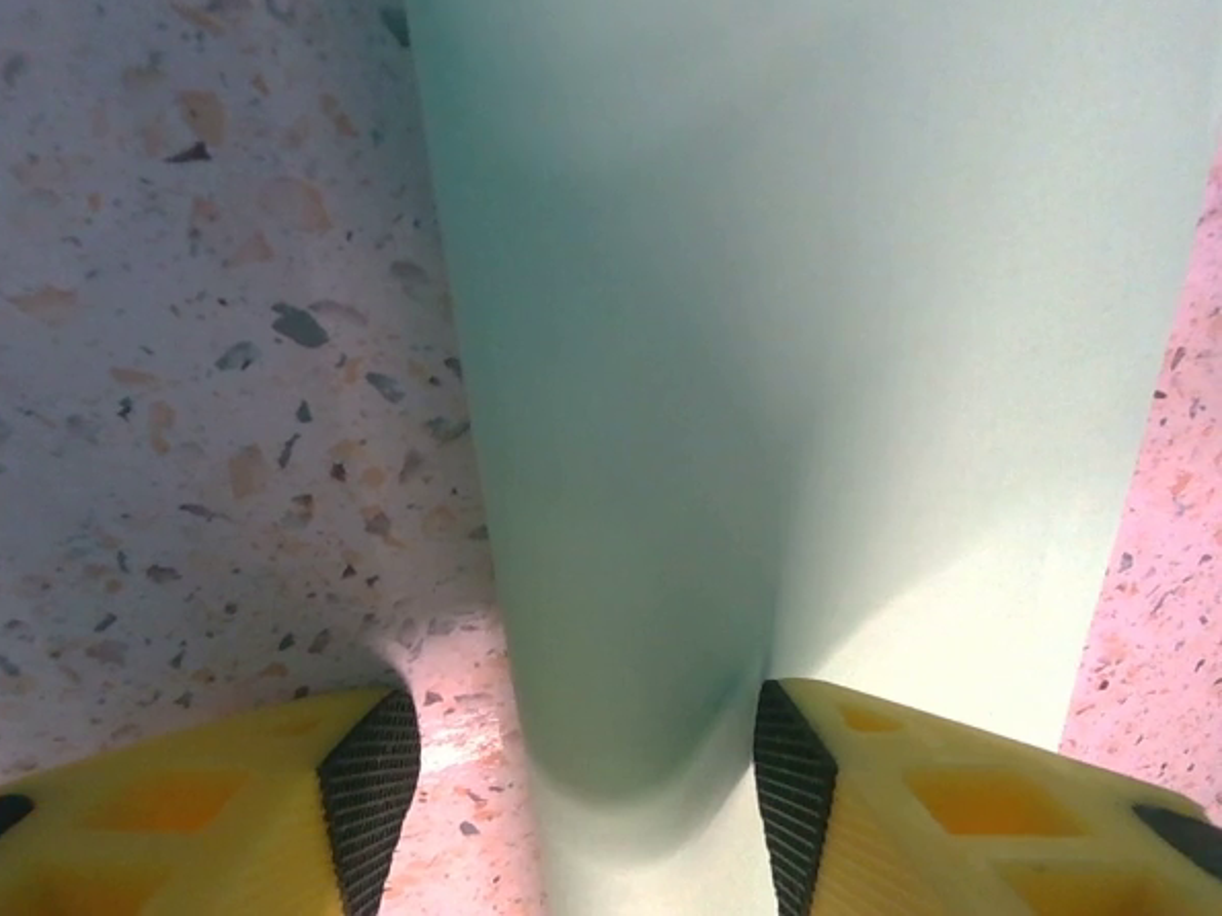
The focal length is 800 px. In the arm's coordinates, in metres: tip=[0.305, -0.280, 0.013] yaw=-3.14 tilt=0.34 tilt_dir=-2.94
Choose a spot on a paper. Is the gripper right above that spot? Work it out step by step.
Paper: at (771, 300)
Spot straight below the gripper: (569, 701)
Offset right in the picture ≈ 0.022 m
Offset up in the picture ≈ 0.047 m
Picture right, in the arm's axes = (cos(yaw), sin(yaw)) = (cos(-3.14), sin(-3.14)) = (-1.000, -0.002)
Picture up, in the arm's axes = (-sin(yaw), cos(yaw)) = (0.002, -1.000)
Move = offset right * picture right + offset up * picture up = 0.022 * (-1.000, -0.002) + 0.047 * (0.002, -1.000) = (-0.022, -0.047) m
Goal = tip + move = (0.305, -0.280) + (-0.022, -0.047) = (0.283, -0.327) m
Distance to move = sqrt((-0.022)^2 + (-0.047)^2) = 0.052 m
Lined up (within 0.02 m)? 0.052 >= 0.02, so no
